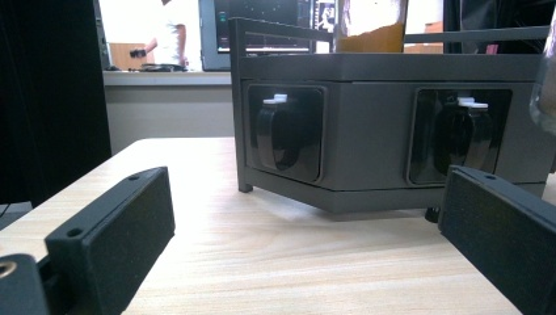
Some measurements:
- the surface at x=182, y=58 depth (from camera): 333 centimeters
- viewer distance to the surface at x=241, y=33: 24 centimeters
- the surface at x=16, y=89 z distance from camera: 109 centimeters
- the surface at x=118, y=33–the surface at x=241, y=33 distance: 388 centimeters
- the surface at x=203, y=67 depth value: 184 centimeters
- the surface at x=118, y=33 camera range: 336 centimeters
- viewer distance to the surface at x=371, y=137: 21 centimeters
